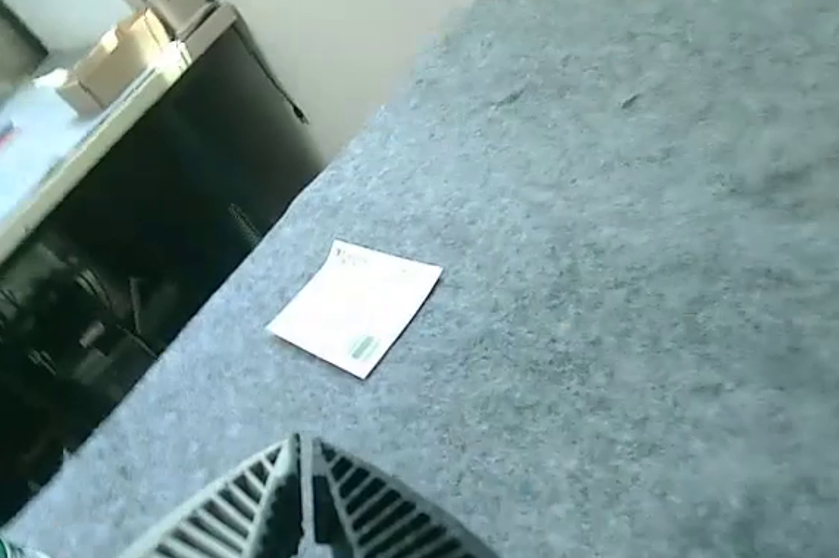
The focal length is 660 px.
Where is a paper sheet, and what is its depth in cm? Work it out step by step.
Pixel: (353, 309)
Edges: (315, 354), (392, 256)
Apparent size = sqrt((392 - 315)^2 + (354 - 256)^2) = 125 px
Actual size ≈ 6.4 cm
Depth = focal length * actual size / apparent size = 660 * 6.4 / 125 = 33.8 cm
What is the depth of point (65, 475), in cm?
37.0
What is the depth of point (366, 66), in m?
1.006
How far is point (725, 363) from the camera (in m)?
0.207
